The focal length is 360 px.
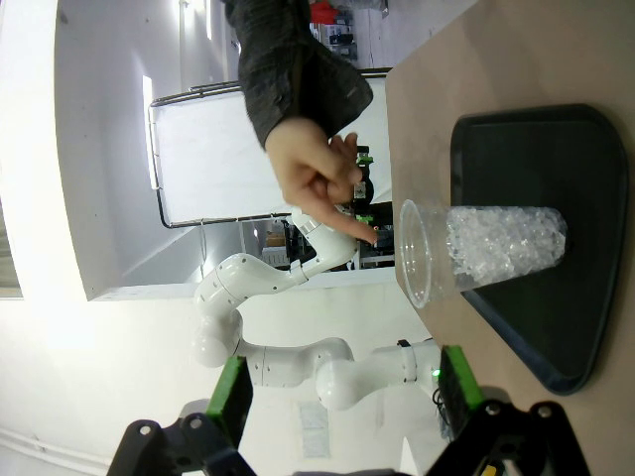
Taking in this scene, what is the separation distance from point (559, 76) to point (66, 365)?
6.821 feet

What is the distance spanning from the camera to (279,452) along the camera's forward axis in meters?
1.41

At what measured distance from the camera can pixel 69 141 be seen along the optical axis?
5.041 ft

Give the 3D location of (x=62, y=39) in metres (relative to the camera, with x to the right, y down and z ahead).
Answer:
(-1.333, -1.128, 1.359)

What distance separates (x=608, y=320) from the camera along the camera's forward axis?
0.23 meters

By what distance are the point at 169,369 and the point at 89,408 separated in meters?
0.63

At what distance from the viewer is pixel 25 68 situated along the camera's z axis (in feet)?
4.25

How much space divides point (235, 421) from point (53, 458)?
2.56 metres

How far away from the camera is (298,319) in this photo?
1.39 meters

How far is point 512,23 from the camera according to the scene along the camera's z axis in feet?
1.01

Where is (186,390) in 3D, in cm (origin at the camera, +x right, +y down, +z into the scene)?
(-55.8, 62.8, 147.1)

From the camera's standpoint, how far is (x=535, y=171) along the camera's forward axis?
13.40 inches

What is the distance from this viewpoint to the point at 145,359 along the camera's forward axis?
57.01 inches

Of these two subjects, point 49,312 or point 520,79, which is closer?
point 520,79

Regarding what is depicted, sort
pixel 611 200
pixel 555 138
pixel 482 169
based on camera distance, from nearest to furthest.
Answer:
pixel 611 200
pixel 555 138
pixel 482 169

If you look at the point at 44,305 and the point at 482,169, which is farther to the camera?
the point at 44,305

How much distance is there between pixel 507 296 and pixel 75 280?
1786mm

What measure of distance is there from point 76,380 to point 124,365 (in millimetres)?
374

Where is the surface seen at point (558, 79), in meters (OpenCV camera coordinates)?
(0.235, -0.162, 0.260)

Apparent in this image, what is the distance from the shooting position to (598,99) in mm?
207

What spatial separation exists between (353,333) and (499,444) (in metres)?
1.34

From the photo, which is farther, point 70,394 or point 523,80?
point 70,394

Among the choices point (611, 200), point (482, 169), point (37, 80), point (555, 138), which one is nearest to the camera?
point (611, 200)
